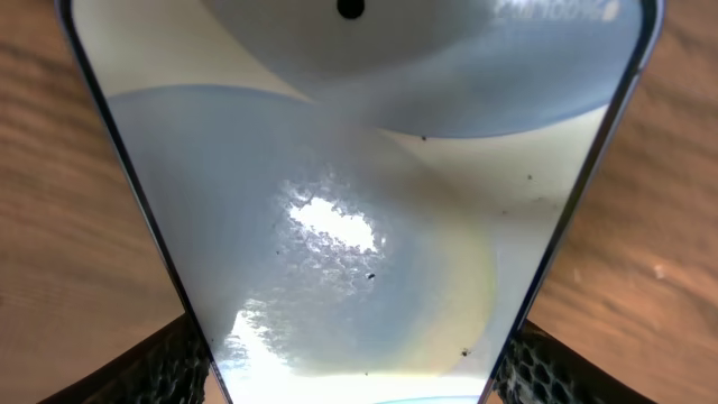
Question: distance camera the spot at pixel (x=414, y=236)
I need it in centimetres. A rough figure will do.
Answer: Around 7 cm.

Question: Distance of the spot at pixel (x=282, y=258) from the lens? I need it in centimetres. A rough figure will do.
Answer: Around 7 cm.

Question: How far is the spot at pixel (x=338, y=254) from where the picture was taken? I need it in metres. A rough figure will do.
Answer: Around 0.07 m.

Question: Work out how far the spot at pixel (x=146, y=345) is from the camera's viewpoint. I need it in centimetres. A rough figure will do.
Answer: Around 7 cm.

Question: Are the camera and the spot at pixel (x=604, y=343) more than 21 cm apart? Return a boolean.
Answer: False

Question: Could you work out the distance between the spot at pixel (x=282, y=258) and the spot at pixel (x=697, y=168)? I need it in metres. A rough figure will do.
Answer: Around 0.08 m.

